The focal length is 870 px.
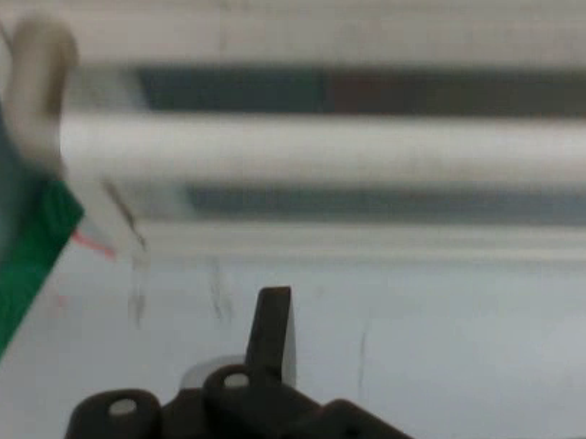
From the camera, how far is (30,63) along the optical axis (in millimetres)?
308

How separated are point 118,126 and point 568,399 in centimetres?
37.5

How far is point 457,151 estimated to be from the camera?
12.09 inches

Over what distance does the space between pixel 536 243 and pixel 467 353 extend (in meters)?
0.086

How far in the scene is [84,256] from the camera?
2.014 feet

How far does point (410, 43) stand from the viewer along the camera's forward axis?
31.0cm

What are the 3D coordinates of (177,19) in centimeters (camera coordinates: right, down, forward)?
(-4.0, -7.0, 30.5)

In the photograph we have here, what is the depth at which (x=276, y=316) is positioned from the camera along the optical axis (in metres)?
0.165

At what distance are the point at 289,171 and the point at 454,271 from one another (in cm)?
32.3

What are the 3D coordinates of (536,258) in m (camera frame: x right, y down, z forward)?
(0.166, 0.027, 0.586)

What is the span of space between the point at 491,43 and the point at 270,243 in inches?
11.40

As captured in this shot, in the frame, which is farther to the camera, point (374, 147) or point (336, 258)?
point (336, 258)

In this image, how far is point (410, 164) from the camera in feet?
1.004

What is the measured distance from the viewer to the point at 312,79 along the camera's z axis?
0.353m

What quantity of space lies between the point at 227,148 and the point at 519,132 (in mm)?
105

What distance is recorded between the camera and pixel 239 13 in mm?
300

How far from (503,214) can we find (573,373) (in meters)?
0.116

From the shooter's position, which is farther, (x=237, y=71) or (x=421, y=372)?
(x=421, y=372)

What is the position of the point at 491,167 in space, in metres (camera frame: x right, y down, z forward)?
(0.072, -0.019, 0.310)

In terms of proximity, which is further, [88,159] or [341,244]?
[341,244]

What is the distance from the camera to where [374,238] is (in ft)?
1.862
